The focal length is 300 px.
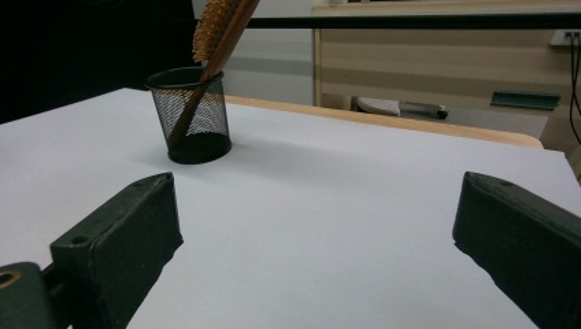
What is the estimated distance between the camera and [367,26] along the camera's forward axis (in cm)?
104.7

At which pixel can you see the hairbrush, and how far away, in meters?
[213, 32], 0.309 meters

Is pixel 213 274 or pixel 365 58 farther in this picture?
pixel 365 58

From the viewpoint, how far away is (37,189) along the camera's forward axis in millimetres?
329

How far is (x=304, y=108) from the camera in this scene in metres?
0.58

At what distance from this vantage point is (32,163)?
384mm

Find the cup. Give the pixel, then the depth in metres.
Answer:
[192, 124], 0.339 metres

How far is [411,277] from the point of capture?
0.21 m

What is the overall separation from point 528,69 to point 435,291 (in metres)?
1.34

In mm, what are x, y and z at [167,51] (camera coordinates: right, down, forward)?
(-656, -609, 1600)

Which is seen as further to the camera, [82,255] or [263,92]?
[263,92]

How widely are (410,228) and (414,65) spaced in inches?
50.32

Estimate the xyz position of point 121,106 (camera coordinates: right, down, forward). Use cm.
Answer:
(-32.9, -11.3, 57.9)

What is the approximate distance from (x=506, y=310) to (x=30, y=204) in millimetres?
420

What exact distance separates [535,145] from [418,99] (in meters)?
1.05

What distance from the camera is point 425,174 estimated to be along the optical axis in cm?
31.7

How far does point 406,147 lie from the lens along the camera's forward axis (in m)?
0.38

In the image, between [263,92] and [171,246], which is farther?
[263,92]

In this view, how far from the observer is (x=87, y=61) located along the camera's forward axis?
136.6cm
